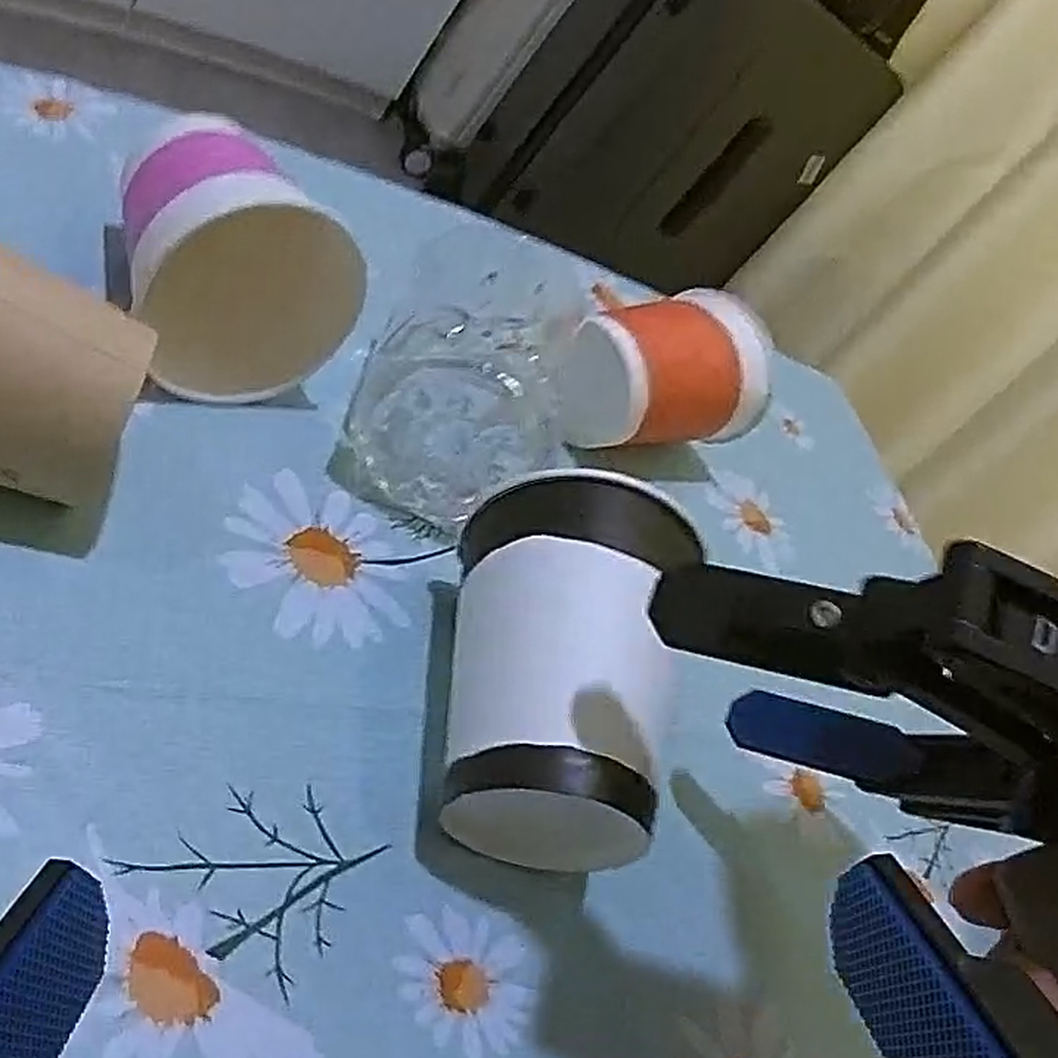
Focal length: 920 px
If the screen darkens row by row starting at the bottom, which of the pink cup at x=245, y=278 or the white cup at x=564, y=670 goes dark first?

the white cup

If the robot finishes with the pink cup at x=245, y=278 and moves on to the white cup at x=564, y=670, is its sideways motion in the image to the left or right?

right

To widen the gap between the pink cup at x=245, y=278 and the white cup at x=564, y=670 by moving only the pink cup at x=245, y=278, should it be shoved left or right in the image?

left

